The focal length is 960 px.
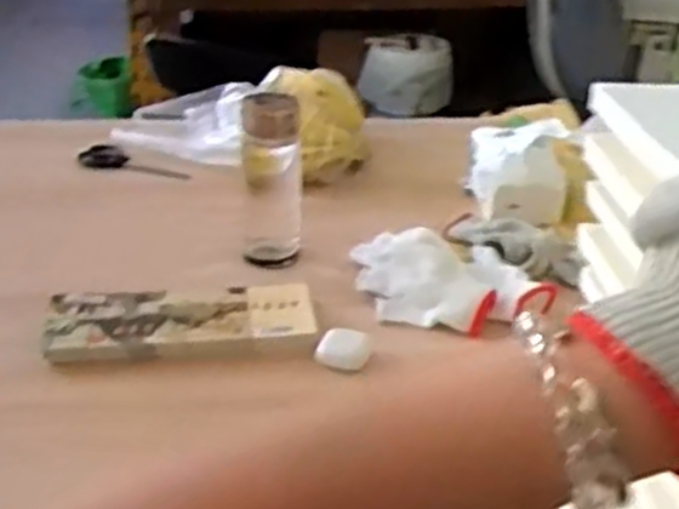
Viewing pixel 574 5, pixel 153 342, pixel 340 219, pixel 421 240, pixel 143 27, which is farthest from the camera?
pixel 143 27

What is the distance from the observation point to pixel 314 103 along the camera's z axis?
4.120 ft

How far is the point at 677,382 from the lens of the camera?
0.276 meters

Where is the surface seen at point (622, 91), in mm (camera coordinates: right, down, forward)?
(170, -98, 580)

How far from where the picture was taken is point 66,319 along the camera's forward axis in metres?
0.932

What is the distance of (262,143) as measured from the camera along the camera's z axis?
3.279ft

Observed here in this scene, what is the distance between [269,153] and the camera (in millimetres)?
1009

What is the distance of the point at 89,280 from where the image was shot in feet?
3.560

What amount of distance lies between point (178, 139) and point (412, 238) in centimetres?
46.8

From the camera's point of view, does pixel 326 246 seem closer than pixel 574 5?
Yes

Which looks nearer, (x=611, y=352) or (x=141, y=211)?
(x=611, y=352)

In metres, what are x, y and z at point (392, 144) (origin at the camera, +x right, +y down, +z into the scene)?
(0.075, -0.157, 1.374)

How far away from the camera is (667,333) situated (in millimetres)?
283

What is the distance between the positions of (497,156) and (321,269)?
0.888 ft

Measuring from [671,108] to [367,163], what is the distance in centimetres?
76.4

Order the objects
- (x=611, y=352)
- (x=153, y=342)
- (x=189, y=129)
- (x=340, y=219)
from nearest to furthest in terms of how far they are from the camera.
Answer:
(x=611, y=352) → (x=153, y=342) → (x=340, y=219) → (x=189, y=129)

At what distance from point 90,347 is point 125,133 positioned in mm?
549

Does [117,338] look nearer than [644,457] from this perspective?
No

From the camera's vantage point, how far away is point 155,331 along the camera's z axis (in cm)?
92.7

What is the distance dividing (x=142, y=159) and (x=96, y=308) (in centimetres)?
40.3

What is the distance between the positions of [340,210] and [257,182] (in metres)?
0.184

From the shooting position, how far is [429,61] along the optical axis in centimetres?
275.4

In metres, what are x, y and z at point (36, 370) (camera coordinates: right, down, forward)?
(-0.285, 0.109, 0.903)
